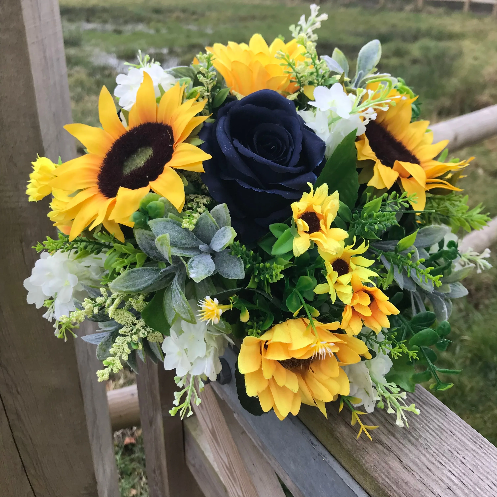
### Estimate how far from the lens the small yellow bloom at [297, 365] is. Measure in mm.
About 328 millimeters

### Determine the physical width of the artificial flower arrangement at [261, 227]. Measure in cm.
About 30.0 centimeters

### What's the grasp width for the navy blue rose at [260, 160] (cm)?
About 7.7 centimeters

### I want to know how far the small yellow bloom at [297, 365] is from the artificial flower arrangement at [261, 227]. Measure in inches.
About 3.6 inches

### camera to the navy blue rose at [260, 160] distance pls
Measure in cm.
About 31.4 centimeters

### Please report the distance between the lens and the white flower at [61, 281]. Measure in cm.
About 35.6 centimeters

